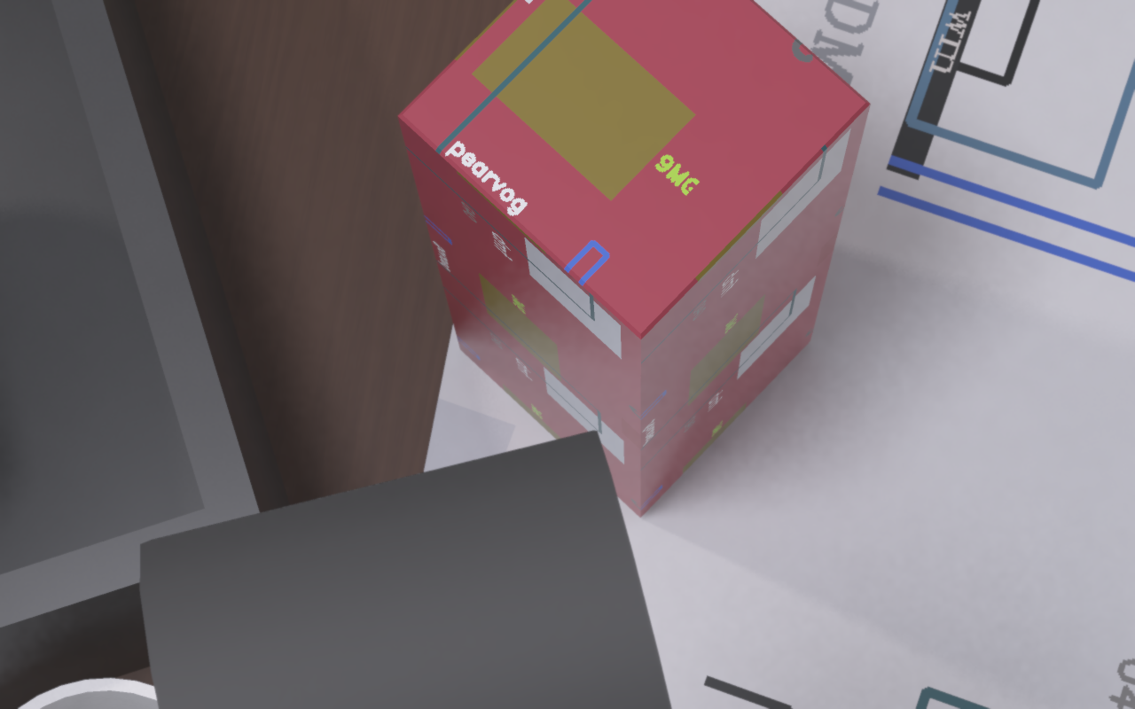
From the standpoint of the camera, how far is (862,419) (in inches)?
31.78

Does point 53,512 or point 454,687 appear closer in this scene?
point 454,687

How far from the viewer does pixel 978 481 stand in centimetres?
80.2

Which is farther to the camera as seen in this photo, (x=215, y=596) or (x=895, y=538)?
(x=895, y=538)

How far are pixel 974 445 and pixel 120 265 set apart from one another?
247 millimetres

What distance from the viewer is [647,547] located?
80.1 cm

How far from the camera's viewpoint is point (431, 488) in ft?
1.252

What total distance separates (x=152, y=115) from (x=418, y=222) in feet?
0.313

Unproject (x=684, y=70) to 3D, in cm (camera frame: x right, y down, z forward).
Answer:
(2.4, -5.9, 60.2)

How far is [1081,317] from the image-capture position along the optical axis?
81.2 centimetres

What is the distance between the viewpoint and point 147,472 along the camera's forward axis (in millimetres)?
805

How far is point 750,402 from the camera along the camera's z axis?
0.807 meters

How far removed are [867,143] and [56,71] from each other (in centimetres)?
23.5

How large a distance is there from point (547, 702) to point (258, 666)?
3.7 cm

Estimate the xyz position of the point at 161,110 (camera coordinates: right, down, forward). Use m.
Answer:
(-0.113, -0.068, 0.804)

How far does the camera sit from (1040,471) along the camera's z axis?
803mm

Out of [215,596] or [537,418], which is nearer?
[215,596]
